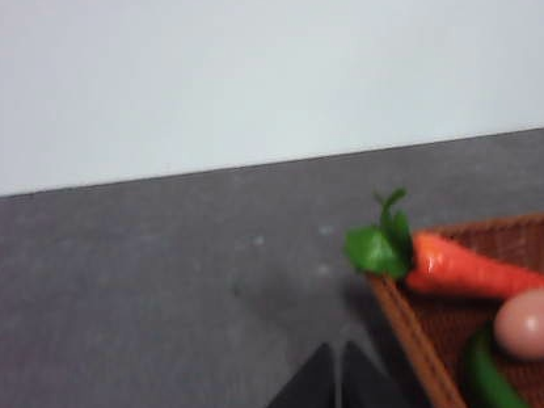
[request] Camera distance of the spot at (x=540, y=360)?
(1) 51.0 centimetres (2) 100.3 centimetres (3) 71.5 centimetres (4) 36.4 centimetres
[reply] 4
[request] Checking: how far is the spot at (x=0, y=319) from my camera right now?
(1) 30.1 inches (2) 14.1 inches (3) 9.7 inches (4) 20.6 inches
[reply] 4
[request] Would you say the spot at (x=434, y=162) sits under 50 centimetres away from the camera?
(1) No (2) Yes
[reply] 1
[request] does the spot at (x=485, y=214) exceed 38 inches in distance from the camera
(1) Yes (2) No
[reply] 2
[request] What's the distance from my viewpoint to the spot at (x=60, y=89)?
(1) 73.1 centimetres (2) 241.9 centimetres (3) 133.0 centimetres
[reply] 1
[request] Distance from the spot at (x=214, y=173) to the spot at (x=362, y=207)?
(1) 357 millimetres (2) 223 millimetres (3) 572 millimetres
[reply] 2
